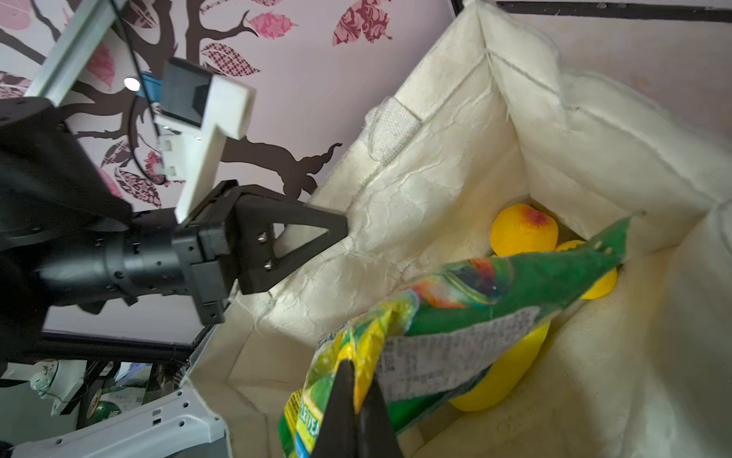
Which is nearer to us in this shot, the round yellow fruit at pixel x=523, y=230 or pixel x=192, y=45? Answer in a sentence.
Of the round yellow fruit at pixel x=523, y=230 and pixel x=192, y=45, the camera is closer to the round yellow fruit at pixel x=523, y=230.
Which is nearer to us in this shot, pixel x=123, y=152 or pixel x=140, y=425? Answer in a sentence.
Of pixel x=123, y=152 and pixel x=140, y=425, the camera is closer to pixel x=140, y=425.
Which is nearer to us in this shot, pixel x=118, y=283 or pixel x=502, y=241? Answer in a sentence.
Of pixel x=118, y=283 and pixel x=502, y=241, the camera is closer to pixel x=118, y=283.
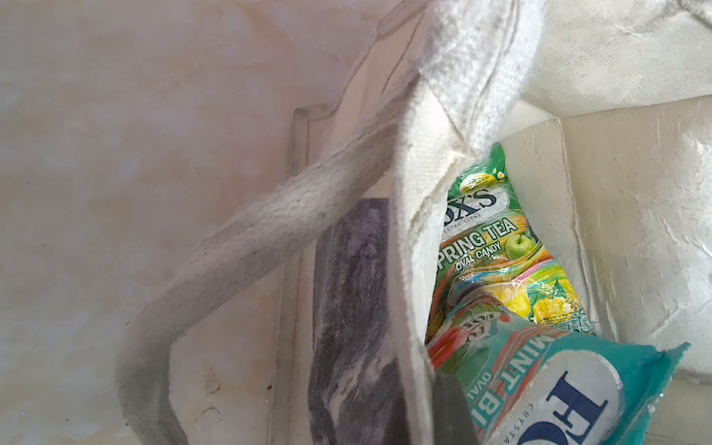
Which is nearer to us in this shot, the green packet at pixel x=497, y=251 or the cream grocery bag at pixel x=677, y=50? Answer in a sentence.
Of the green packet at pixel x=497, y=251 and the cream grocery bag at pixel x=677, y=50, the camera is closer to the cream grocery bag.
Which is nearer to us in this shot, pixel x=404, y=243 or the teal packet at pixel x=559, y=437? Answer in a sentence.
Of pixel x=404, y=243 and the teal packet at pixel x=559, y=437, the camera is closer to pixel x=404, y=243.
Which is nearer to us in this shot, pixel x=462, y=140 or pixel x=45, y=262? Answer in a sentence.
Of pixel x=462, y=140 and pixel x=45, y=262, the camera is closer to pixel x=462, y=140.
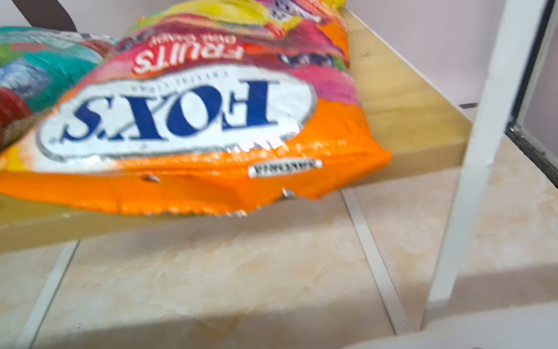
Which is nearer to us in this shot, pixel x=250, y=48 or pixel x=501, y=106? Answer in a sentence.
Of pixel x=250, y=48 and pixel x=501, y=106, the camera is closer to pixel x=501, y=106.
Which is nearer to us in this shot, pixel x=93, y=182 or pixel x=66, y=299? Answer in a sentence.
Of pixel x=93, y=182 and pixel x=66, y=299, the camera is closer to pixel x=93, y=182.
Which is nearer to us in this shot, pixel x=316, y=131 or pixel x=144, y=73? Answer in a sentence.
Of pixel x=316, y=131 and pixel x=144, y=73, the camera is closer to pixel x=316, y=131.
